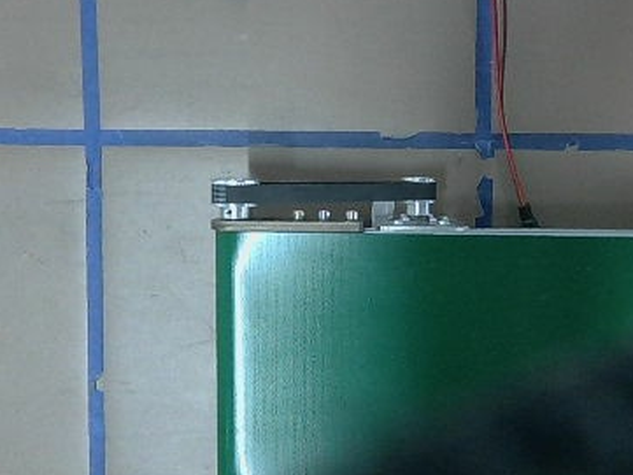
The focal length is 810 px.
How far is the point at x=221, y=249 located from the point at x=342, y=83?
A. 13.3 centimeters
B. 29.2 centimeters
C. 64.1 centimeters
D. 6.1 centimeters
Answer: A
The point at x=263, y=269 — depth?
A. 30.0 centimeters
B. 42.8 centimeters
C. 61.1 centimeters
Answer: B
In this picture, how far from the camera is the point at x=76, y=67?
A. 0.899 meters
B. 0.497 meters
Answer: B
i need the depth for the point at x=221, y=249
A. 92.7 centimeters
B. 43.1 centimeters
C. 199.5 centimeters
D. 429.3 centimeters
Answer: B
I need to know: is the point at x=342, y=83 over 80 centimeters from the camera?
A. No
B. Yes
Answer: A
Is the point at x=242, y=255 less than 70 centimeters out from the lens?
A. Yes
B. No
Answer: A
